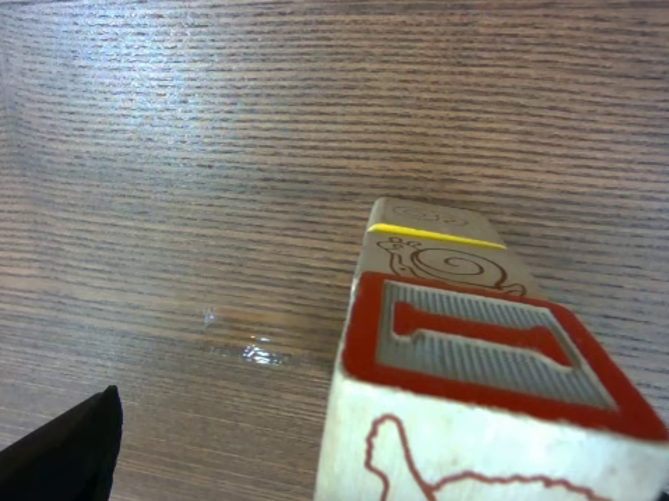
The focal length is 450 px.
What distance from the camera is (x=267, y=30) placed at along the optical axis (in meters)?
0.121

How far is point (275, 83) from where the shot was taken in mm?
124

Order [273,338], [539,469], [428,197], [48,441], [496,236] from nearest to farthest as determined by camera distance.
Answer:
1. [539,469]
2. [48,441]
3. [496,236]
4. [428,197]
5. [273,338]

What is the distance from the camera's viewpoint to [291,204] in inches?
5.28

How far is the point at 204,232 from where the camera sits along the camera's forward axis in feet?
0.462

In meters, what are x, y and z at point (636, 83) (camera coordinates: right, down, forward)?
(0.071, -0.040, 0.112)

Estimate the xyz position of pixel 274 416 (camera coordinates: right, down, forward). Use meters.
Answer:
(-0.021, 0.059, 0.158)

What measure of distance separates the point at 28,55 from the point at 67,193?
43 millimetres

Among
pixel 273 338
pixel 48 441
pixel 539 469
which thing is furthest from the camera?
pixel 273 338

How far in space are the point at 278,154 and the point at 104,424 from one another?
82 millimetres

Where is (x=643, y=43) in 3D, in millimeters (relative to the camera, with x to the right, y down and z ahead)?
(71, -48, 110)

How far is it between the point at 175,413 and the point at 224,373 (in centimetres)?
2.9

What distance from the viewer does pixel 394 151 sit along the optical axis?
0.410 ft

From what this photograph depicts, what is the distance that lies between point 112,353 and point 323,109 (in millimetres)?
116

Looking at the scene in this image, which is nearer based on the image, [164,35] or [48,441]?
[48,441]

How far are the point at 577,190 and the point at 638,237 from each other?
2.0 cm

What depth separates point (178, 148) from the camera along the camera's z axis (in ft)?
0.439

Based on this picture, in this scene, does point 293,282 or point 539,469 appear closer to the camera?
point 539,469

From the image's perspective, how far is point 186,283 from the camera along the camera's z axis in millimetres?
148

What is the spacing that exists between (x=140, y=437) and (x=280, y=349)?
7.3cm

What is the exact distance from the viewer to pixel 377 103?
0.122 metres

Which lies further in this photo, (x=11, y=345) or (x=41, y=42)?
(x=11, y=345)

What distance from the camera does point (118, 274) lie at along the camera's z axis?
150 mm
